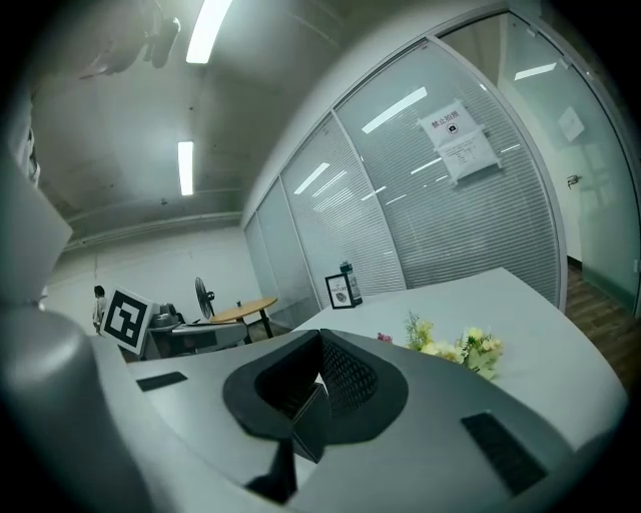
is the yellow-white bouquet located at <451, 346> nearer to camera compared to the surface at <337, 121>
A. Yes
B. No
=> A
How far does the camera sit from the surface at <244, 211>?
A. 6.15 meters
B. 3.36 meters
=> B
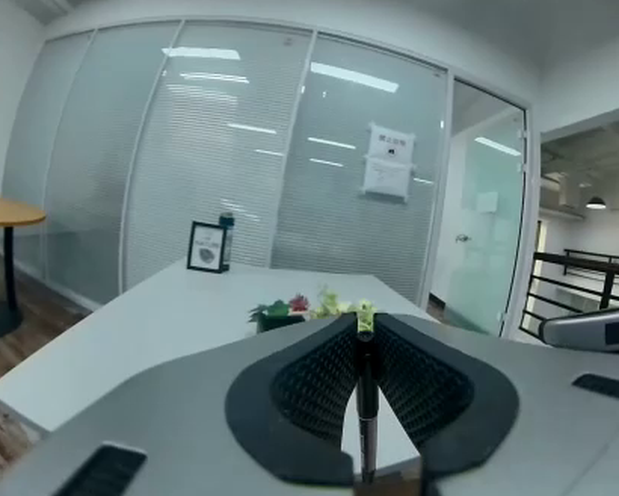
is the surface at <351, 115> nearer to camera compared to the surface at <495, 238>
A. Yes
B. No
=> A
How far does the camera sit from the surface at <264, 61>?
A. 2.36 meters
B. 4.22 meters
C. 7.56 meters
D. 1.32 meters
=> D
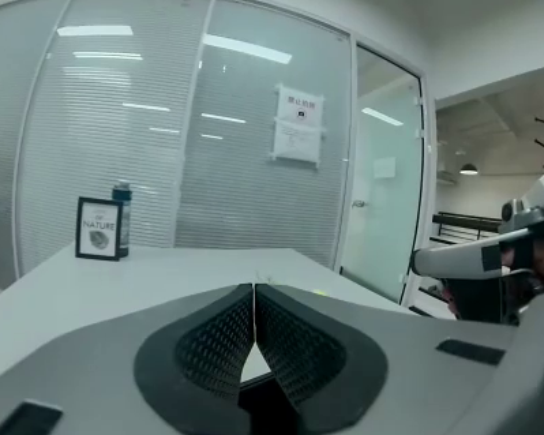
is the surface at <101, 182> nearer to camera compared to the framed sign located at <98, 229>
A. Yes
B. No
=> B
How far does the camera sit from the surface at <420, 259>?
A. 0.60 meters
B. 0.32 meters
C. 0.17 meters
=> C
